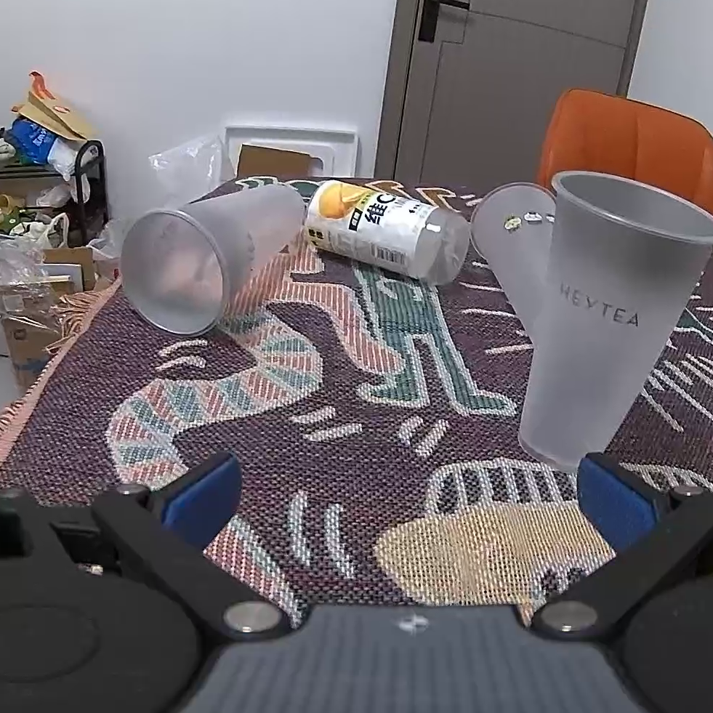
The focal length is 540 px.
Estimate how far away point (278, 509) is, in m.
0.235
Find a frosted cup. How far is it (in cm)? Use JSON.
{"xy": [629, 246], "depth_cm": 20.5}
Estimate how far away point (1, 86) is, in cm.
140.3
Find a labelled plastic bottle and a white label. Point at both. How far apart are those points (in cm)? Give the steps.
Labelled plastic bottle: pixel (407, 236), depth: about 41.2 cm
White label: pixel (371, 226), depth: about 42.2 cm
Offset across the image: about 3.1 cm
Depth offset = 42.2 - 41.2 = 1.0 cm
Straight-line distance = sqrt(offset across the image^2 + depth offset^2) = sqrt(3.1^2 + 1.0^2) = 3.3 cm
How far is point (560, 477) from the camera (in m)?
0.282
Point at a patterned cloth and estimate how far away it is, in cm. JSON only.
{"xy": [363, 394], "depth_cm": 31.9}
